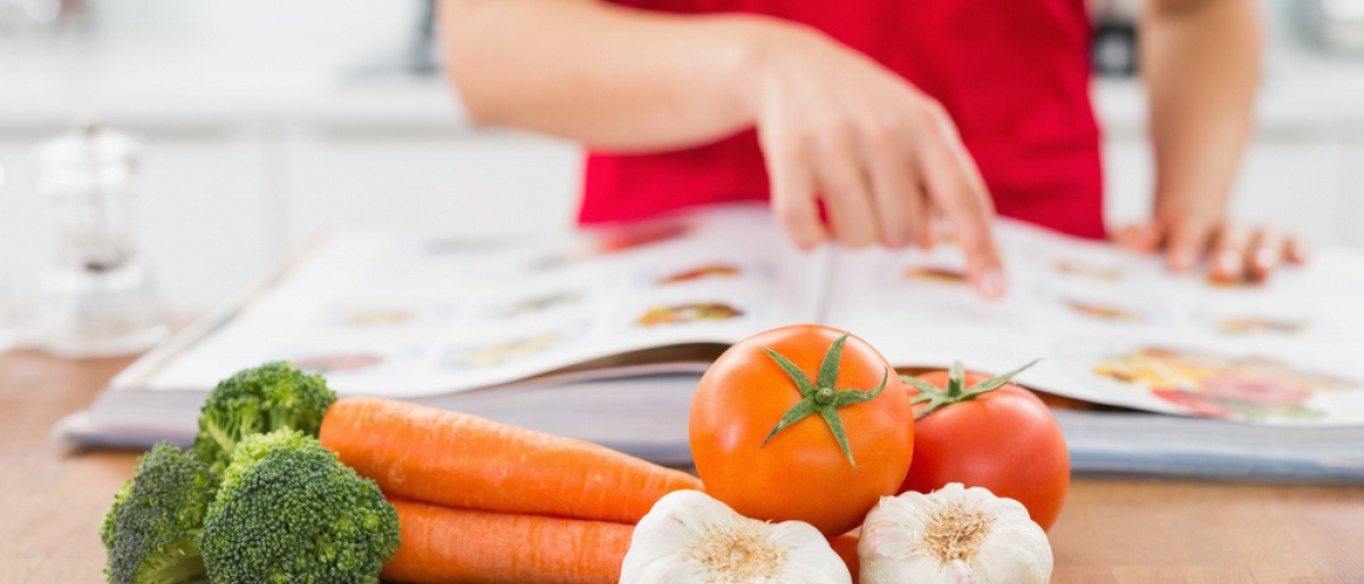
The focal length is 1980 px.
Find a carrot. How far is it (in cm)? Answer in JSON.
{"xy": [491, 462], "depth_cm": 69.1}
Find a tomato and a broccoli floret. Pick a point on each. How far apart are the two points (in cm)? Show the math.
Tomato: at (804, 442), depth ≈ 61.9 cm
Broccoli floret: at (258, 409), depth ≈ 69.0 cm
Difference in the image plane ≈ 18.6 cm
Depth difference = 69.0 - 61.9 = 7.1 cm
Total distance = sqrt(difference in the image plane^2 + depth difference^2) = sqrt(18.6^2 + 7.1^2) = 19.9 cm
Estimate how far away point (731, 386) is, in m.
0.63
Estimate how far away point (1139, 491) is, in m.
0.74
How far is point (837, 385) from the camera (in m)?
0.63
